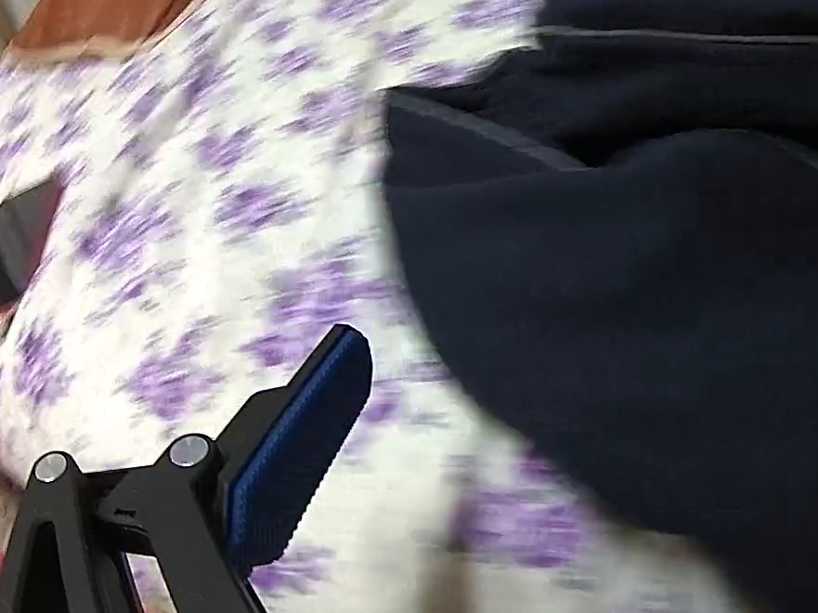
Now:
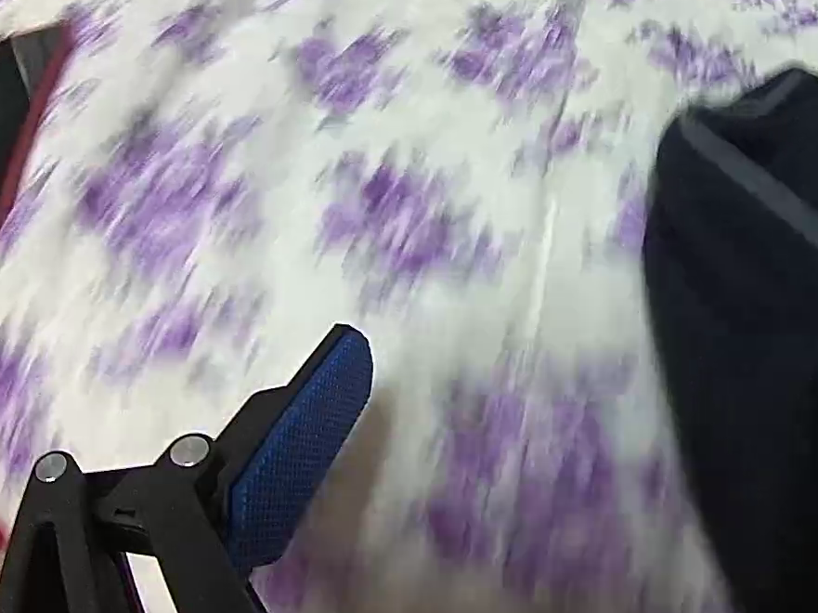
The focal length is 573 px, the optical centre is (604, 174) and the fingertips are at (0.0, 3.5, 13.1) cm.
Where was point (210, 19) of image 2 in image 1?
[144, 142]
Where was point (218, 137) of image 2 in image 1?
[157, 199]
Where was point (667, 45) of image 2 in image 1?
[430, 75]
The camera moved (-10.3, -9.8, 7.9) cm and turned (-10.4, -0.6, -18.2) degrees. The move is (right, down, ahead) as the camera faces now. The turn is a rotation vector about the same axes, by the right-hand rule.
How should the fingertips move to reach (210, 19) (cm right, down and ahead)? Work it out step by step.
Match in image 1: (144, 142)
Lens distortion: too large to triangulate
Estimated depth: about 19.4 cm
Right of the camera: about -16.7 cm
Down from the camera: about -6.6 cm
From the fingertips = (right, down, depth) - fingertips = (-16.7, -6.6, 19.4) - (0.0, 3.5, 13.1) = (-16.7, -10.1, 6.3) cm
Between the fingers? no
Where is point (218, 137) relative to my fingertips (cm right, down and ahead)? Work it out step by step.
Match in image 1: (157, 199)
Lens distortion: too large to triangulate
Estimated depth: about 17.0 cm
Right of the camera: about -13.7 cm
Down from the camera: about -1.3 cm
From the fingertips = (right, down, depth) - fingertips = (-13.7, -1.3, 17.0) - (0.0, 3.5, 13.1) = (-13.7, -4.8, 3.9) cm
Between the fingers? no
